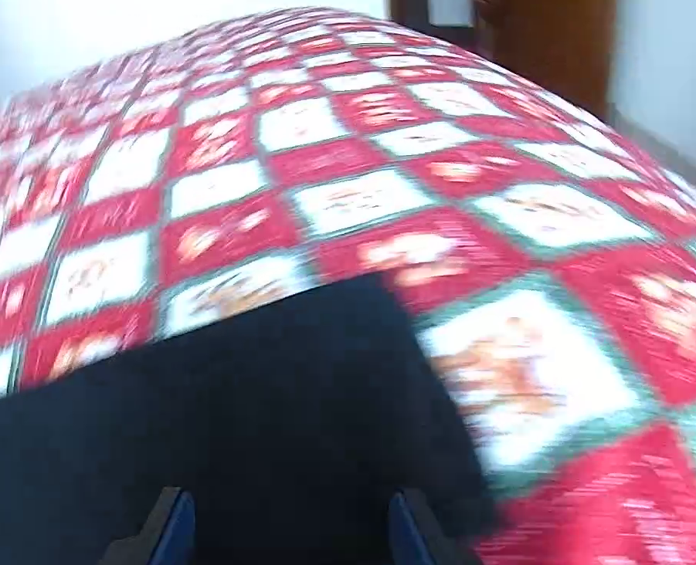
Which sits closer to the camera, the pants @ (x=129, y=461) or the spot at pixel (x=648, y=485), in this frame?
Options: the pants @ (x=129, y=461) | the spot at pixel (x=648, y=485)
the spot at pixel (x=648, y=485)
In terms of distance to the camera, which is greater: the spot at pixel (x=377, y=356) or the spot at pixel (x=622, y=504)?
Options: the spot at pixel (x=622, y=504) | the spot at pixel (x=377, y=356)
the spot at pixel (x=377, y=356)
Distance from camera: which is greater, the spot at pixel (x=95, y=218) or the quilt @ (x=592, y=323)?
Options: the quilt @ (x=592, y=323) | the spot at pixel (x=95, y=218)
the spot at pixel (x=95, y=218)
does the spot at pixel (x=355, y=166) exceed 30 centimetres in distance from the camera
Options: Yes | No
Yes
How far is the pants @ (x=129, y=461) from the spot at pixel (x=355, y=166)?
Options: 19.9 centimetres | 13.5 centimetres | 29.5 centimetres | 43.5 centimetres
29.5 centimetres
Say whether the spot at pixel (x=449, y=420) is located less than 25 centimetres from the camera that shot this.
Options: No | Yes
Yes
